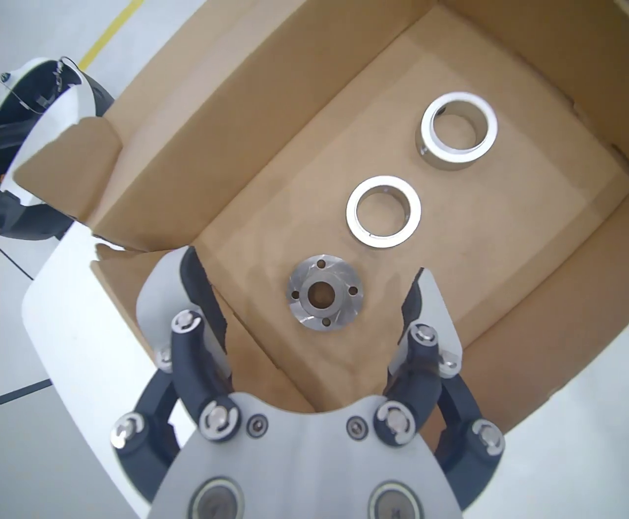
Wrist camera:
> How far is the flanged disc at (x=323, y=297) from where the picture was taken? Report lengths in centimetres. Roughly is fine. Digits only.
17
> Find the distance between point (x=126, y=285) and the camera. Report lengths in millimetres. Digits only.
143
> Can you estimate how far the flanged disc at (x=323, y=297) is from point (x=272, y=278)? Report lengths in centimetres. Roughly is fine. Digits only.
4
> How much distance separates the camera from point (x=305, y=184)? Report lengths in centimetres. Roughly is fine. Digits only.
19
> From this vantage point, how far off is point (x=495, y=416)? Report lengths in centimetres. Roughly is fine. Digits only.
10
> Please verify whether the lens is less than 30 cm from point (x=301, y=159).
yes
